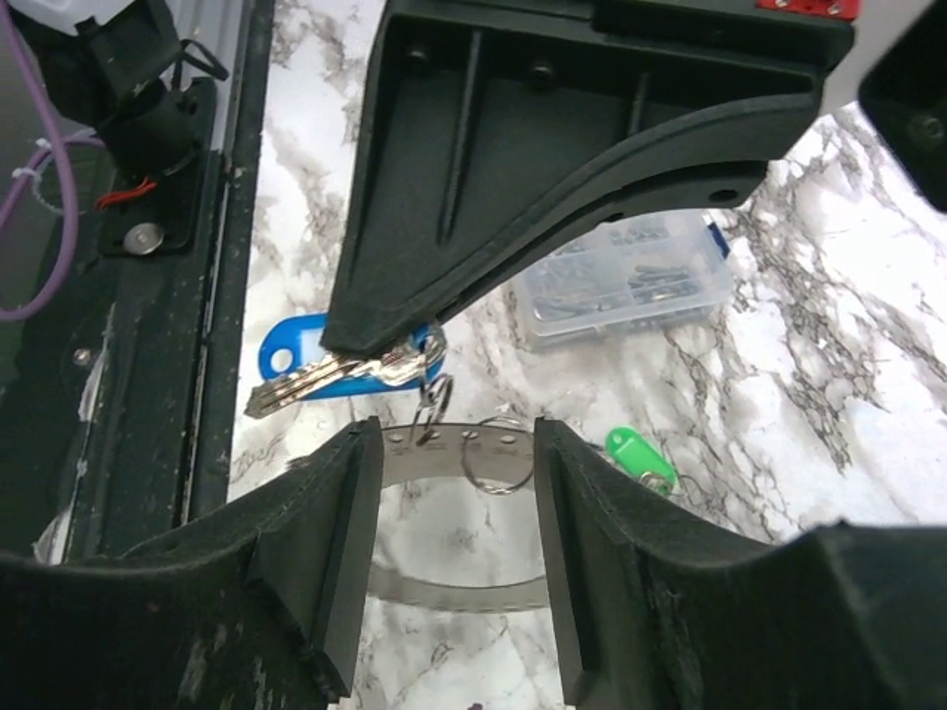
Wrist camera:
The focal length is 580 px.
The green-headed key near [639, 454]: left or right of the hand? right
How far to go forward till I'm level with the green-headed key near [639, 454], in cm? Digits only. 10.4
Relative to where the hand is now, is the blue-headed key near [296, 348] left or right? left
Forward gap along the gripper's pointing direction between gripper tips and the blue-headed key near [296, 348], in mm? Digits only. 16
